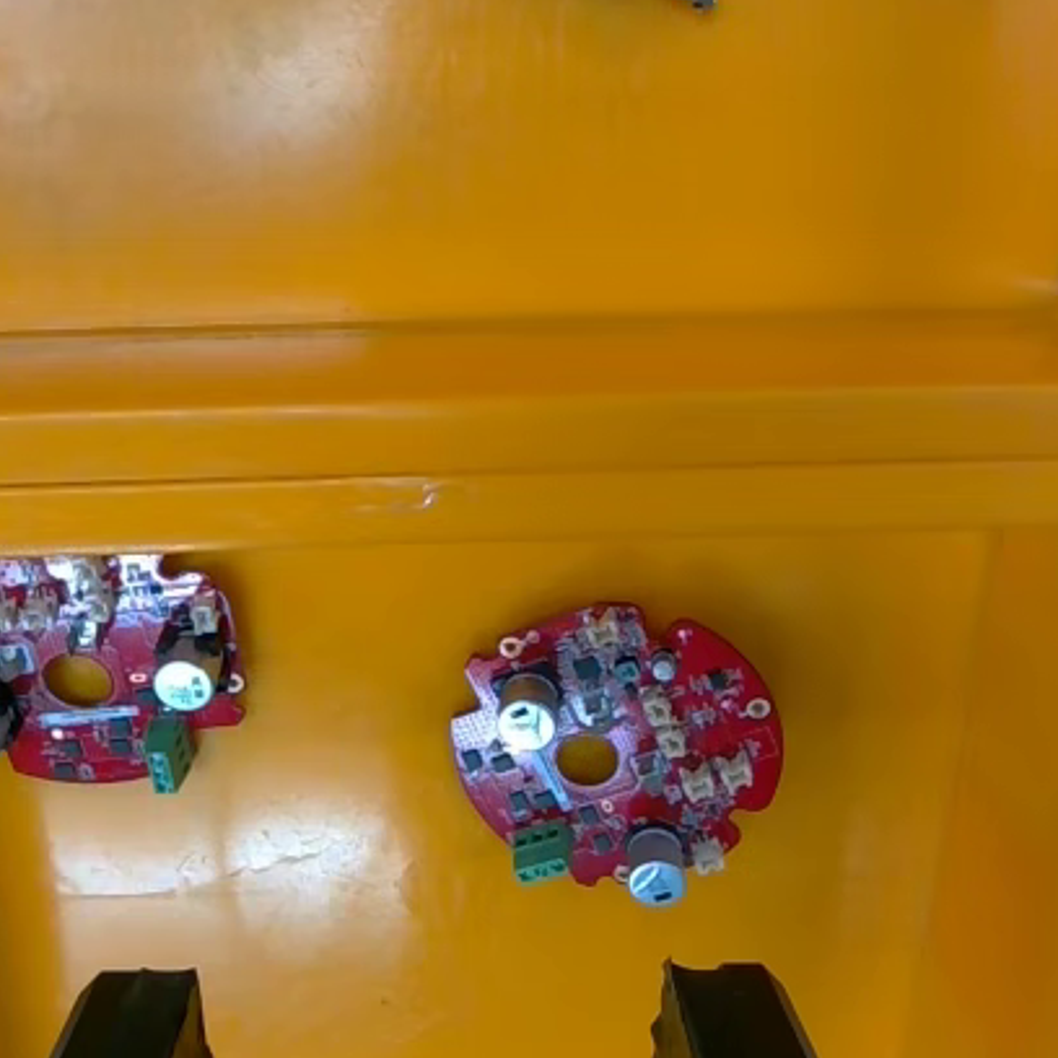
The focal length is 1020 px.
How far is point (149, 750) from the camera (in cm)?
27.5
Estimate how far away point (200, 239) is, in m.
0.248
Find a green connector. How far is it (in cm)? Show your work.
Pixel: (530, 851)
Edges: (514, 853), (571, 853)
Apparent size = 571 − 514 = 57 px
True size ≈ 1.6 cm
Depth = focal length × true size / apparent size = 1020 × 1.6 / 57 = 28.6 cm
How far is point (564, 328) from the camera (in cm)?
25.4
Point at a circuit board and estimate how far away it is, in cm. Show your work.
Pixel: (587, 742)
Edges: (458, 763), (779, 722)
Apparent size = √((779 − 458)² + (763 − 722)²) = 324 px
True size ≈ 9.1 cm
Depth = focal length × true size / apparent size = 1020 × 9.1 / 324 = 28.6 cm
